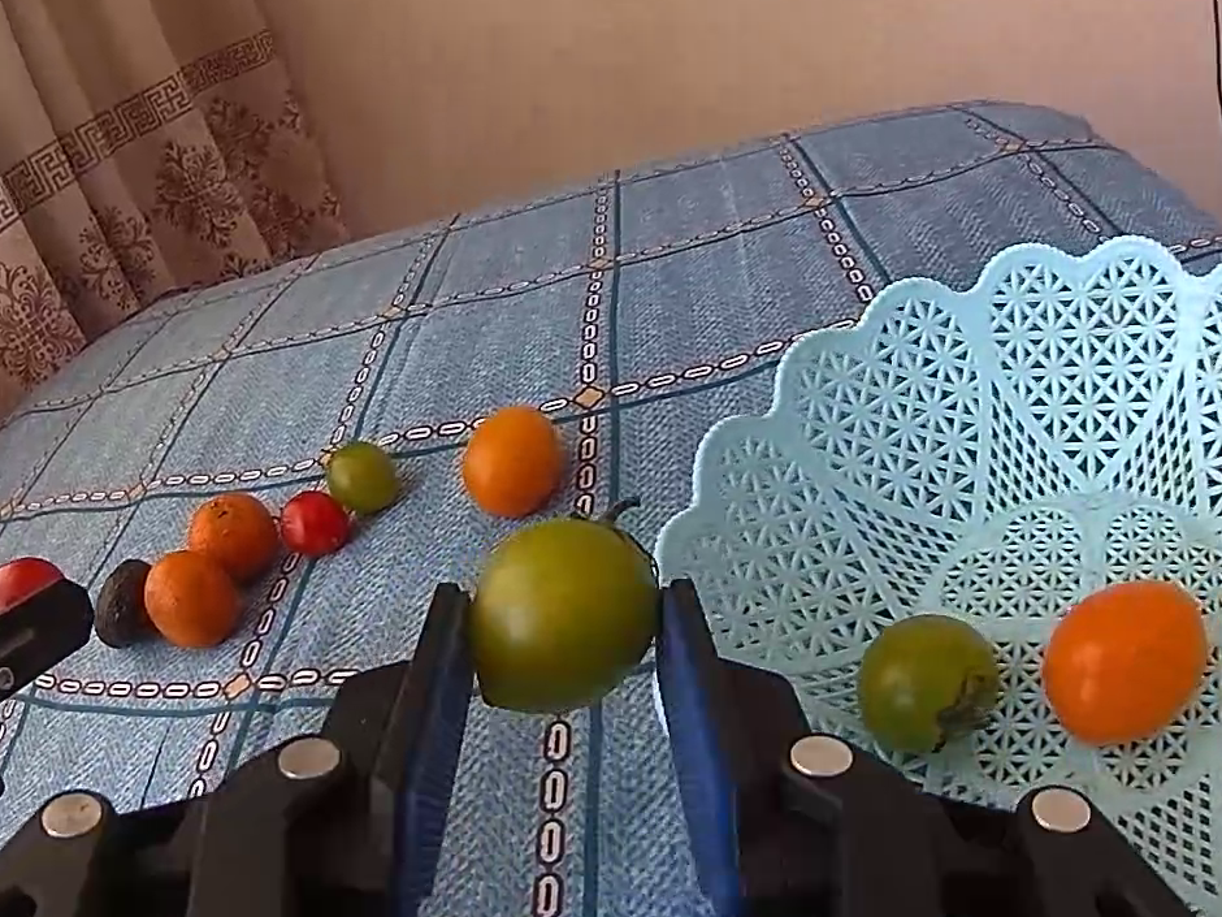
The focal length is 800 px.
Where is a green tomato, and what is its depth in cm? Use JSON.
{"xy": [568, 597], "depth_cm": 11.1}
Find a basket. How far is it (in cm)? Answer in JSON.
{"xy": [1038, 438], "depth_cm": 22.0}
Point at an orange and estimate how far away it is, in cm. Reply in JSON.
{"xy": [1125, 661], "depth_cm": 13.7}
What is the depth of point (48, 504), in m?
0.404
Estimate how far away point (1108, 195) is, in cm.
33.0
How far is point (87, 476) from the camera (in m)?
0.417
